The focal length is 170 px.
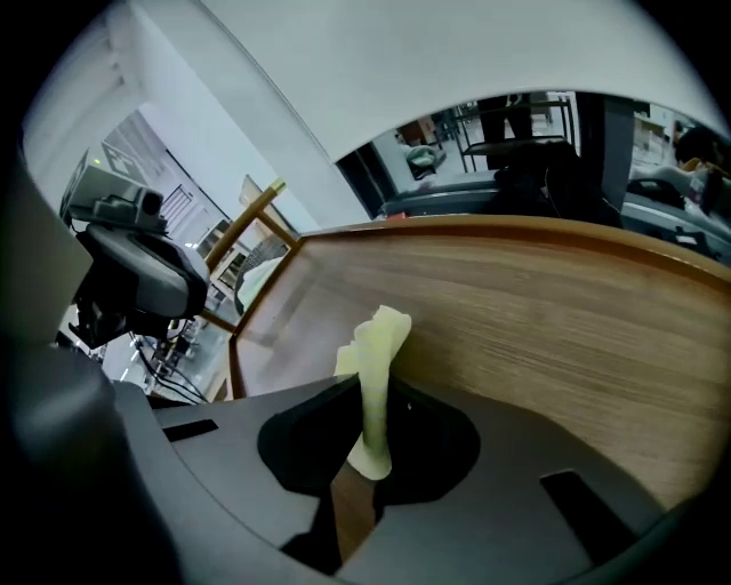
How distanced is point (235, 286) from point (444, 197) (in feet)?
3.756

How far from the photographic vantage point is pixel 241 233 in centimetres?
28.6

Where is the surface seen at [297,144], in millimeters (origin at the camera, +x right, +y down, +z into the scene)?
(-292, -560, 514)

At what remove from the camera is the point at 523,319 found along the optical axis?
7.9 centimetres

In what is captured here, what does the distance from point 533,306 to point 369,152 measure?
3.106 feet

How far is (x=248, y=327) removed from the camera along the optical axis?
0.291 m

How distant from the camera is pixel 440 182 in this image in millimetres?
794

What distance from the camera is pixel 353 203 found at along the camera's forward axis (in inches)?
30.05

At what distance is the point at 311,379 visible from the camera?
5.50 inches

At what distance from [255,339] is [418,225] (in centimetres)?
29.0

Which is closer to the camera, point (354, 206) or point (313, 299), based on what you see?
point (313, 299)

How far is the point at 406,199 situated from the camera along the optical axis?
77.8 centimetres

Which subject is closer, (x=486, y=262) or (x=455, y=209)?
(x=486, y=262)

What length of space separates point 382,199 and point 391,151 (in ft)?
1.019

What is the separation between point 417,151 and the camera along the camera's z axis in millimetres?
1054

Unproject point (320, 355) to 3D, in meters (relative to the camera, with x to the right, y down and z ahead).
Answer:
(-0.049, 0.060, 0.151)

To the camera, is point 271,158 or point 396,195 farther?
point 396,195
